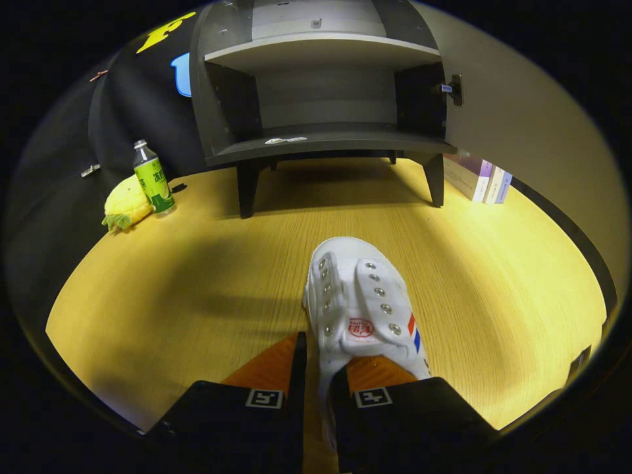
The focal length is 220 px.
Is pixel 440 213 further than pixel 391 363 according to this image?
Yes

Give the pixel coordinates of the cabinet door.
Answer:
(525, 131)

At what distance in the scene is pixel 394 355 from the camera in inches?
3.86

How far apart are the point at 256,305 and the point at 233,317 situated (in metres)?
0.028

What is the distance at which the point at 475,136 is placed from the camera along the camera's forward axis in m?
0.169

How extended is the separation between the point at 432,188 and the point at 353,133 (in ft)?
0.512

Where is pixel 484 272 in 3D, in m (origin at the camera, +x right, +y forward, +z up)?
(0.195, 0.191, -0.045)

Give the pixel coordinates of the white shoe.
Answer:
(357,296)

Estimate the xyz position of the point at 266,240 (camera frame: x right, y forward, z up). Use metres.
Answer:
(-0.065, 0.277, -0.005)

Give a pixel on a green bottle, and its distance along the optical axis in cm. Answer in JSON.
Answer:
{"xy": [153, 178], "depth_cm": 32.5}

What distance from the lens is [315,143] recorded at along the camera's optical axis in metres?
0.236

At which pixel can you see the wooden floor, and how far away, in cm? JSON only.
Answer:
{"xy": [170, 289], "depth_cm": 21.7}

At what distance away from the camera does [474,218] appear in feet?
0.920

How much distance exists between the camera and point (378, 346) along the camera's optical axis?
103 mm

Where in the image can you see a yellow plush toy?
(125, 205)

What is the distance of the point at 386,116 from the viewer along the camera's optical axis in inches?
17.26

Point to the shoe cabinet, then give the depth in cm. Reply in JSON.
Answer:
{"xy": [324, 99], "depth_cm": 41.6}

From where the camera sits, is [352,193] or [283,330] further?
[352,193]

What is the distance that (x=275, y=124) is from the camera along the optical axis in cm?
46.0

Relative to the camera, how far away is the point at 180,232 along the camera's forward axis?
0.321 m

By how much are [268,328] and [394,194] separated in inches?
12.12

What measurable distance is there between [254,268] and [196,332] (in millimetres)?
106

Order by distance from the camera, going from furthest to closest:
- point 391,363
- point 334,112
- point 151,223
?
point 334,112, point 151,223, point 391,363
